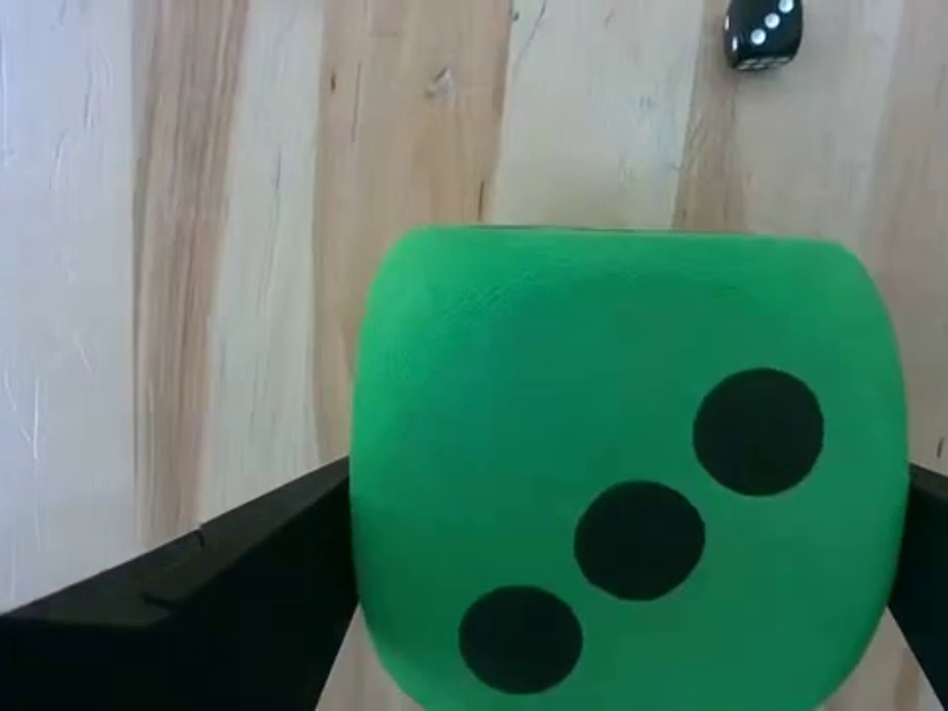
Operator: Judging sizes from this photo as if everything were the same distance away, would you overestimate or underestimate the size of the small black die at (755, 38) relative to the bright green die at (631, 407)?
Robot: Underestimate
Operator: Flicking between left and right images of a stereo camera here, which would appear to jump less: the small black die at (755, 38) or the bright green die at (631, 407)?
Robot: The small black die
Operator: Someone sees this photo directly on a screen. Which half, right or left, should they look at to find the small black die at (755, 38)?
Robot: Right
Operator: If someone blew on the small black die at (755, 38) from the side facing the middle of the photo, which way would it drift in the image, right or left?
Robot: Right
